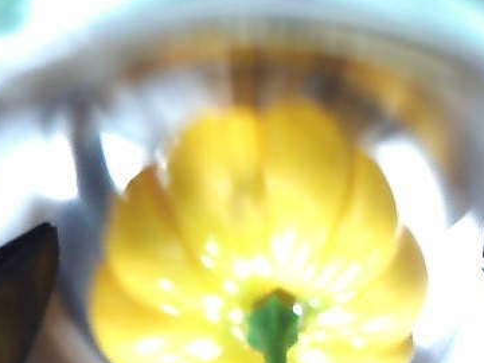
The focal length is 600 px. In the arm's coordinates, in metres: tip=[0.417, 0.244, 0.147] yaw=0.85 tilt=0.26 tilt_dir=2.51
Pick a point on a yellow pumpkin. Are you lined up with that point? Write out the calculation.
Yellow pumpkin: pixel (264, 277)
Where the gripper would land: (276, 229)
Error right in the picture ~ -0.003 m
Error up in the picture ~ -0.012 m
Picture right, in the arm's axes = (cos(yaw), sin(yaw)) = (cos(0.85), sin(0.85)) = (0.660, 0.751)
Picture up, in the arm's axes = (-sin(yaw), cos(yaw)) = (-0.751, 0.660)
Move = error right * picture right + error up * picture up = -0.003 * (0.660, 0.751) + (-0.012) * (-0.751, 0.660) = (0.007, -0.010) m
New position = tip + move = (0.417, 0.244) + (0.007, -0.010) = (0.424, 0.234) m
Distance to move = sqrt(0.007**2 + (-0.010)**2) = 0.012 m
Lined up (within 0.02 m)? 0.012 < 0.02, so yes
